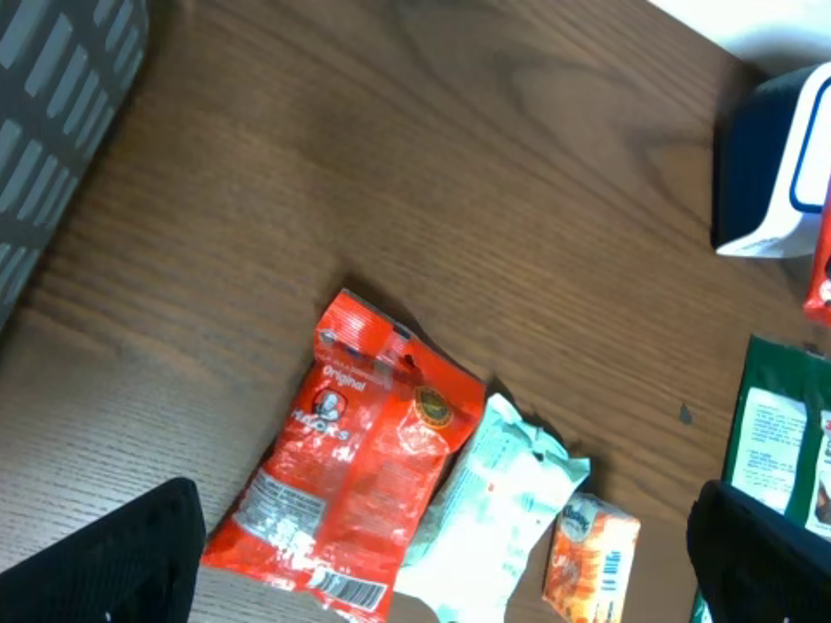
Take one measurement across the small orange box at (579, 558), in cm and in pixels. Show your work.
Actual size ≈ 5.1 cm
Opposite edges: (550, 552), (628, 568)
Size in the image = √((628 − 550)² + (568 − 552)²) = 80 px
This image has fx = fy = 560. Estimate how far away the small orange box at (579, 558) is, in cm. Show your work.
Distance = focal length × actual size ÷ size in the image = 560 × 5.1 ÷ 80 = 35.7 cm
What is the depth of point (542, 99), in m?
0.380
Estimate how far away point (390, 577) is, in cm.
31.4
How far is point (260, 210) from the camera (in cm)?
32.3
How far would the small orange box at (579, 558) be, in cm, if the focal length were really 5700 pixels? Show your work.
Distance = focal length × actual size ÷ size in the image = 5700 × 5.1 ÷ 80 = 363.4 cm
